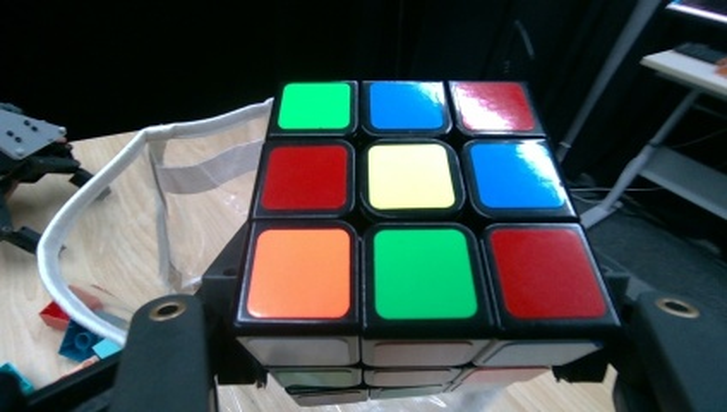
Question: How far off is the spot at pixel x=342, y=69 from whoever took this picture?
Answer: about 1.604 metres

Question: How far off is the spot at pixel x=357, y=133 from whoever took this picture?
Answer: about 0.080 metres

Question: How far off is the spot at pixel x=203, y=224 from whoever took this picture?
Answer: about 0.453 metres

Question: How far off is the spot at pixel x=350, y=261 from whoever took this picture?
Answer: about 0.062 metres

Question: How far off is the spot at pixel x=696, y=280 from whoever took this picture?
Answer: about 1.518 metres

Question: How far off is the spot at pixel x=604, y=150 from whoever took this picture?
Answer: about 1.864 metres

